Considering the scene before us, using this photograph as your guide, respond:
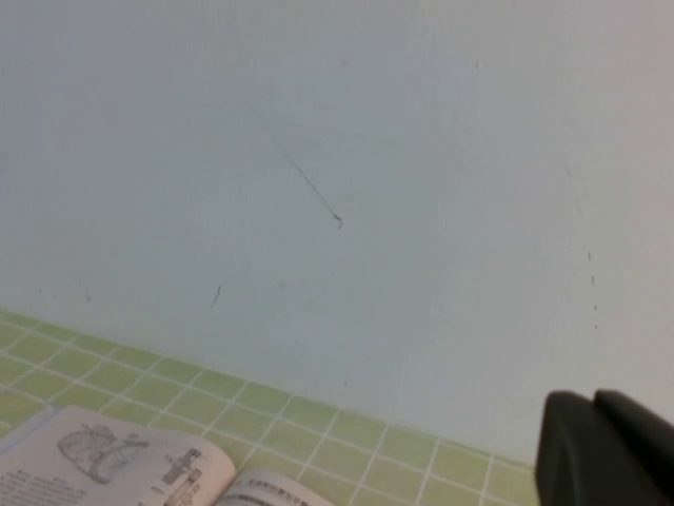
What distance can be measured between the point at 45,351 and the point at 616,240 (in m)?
0.497

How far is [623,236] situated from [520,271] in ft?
0.231

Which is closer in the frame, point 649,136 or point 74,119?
point 649,136

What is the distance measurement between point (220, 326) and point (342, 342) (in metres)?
0.116

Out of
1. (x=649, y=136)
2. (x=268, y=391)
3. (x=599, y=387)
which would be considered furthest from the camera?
(x=268, y=391)

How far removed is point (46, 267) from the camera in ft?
2.030

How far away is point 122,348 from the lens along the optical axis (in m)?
0.610

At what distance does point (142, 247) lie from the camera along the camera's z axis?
22.24 inches

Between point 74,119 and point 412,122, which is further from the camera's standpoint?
point 74,119

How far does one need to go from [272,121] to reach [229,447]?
0.849 feet

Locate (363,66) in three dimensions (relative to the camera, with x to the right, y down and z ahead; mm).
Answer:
(19, -134, 429)

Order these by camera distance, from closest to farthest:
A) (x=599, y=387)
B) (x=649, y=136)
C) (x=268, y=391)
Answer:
(x=649, y=136) → (x=599, y=387) → (x=268, y=391)

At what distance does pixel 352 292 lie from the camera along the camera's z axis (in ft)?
1.675

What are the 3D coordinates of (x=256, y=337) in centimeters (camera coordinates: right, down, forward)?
(-7.0, 6.3, 56.7)

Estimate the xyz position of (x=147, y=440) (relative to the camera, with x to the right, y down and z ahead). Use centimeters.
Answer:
(-14.7, 13.6, 50.4)

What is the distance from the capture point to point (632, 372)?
1.516 ft

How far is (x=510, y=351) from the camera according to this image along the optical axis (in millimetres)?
488

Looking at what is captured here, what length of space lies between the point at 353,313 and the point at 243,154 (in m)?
0.153

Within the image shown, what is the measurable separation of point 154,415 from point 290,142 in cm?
25.6

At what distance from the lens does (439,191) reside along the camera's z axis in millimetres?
449

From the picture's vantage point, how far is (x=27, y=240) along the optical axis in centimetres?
61.2

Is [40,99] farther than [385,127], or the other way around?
[40,99]

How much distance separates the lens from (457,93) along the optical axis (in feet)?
1.365
